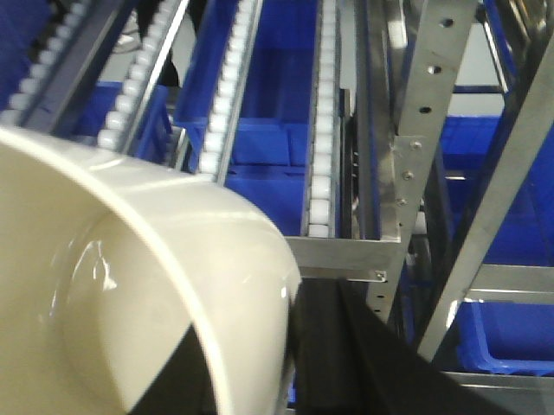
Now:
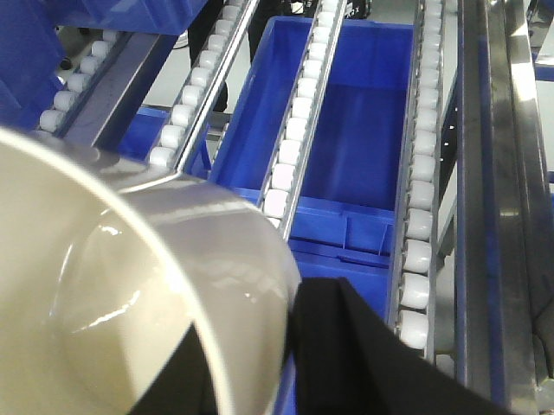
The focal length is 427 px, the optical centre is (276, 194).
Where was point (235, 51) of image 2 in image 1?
[178, 26]
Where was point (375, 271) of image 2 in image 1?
hidden
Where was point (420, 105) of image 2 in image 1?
[323, 49]
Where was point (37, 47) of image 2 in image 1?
[13, 27]
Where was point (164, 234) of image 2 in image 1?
on the gripper
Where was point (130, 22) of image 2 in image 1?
out of view
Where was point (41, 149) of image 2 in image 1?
on the gripper
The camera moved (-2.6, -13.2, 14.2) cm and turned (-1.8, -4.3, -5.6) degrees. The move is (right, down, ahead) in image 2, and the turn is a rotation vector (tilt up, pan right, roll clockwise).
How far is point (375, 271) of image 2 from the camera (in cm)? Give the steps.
In image 1: hidden, so can't triangulate
Depth by eye ~ 79.1 cm
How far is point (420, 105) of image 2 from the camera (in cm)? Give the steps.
In image 1: (323, 49)
Lens distortion: small
Corrected for the turn = (323, 49) rotated by (1.8, 4.3, 5.6) degrees = (371, 39)
Shift in y = 39 - 105 = -66 px
Pixels from centre = 39 - 194 = -155 px
Depth = (focal length * move down - pixels from centre * move ahead) / shift = (427 * (-13.2) - (-155) * 14.2) / (-66) = (-5636.4 - (-2201)) / (-66) = -3435.4 / (-66) = 52.1 cm
